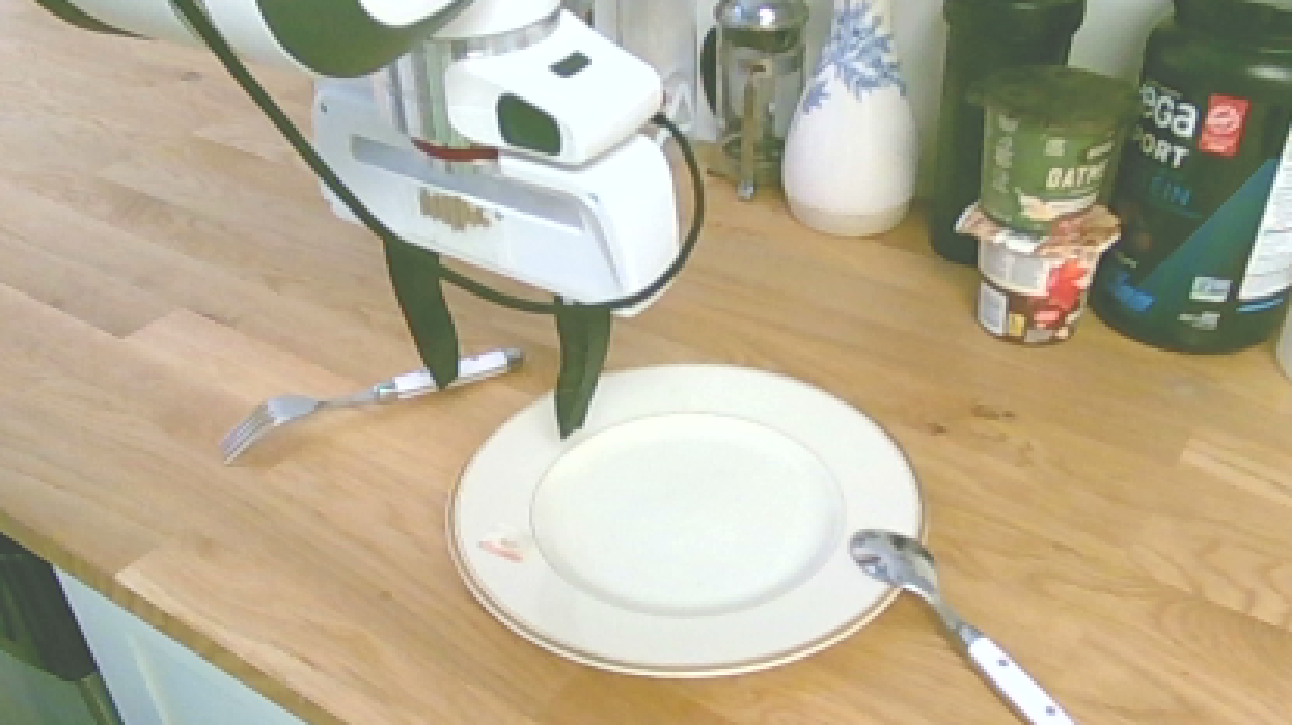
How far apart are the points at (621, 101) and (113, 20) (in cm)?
19.5
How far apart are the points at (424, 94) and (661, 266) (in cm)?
12.5
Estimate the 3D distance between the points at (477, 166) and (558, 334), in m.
0.090
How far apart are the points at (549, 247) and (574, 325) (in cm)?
4.6
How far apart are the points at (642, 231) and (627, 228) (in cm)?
1.0
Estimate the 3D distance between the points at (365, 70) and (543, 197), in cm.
12.6
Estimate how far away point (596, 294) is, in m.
0.566
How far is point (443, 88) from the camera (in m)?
0.513
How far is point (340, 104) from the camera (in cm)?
58.6
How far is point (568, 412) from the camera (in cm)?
63.6
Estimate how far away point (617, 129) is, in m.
0.513
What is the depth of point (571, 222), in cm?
54.9
